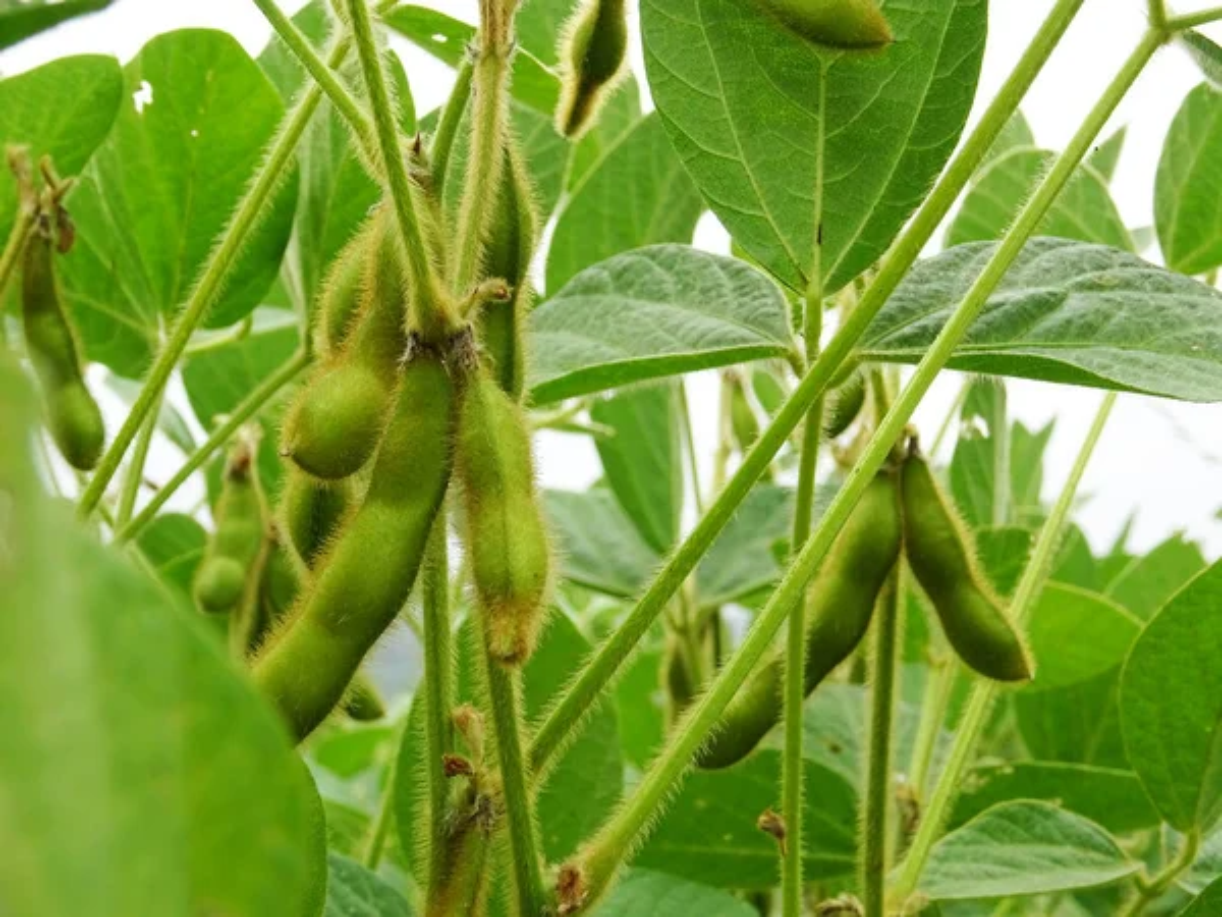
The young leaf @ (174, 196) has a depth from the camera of 42.4 cm.
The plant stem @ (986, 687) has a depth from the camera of 38.4 cm.
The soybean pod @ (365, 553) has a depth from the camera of 29.3 cm.
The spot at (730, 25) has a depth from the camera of 33.2 cm.
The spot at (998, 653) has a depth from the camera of 35.2 cm.
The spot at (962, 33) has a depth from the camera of 32.9 cm.
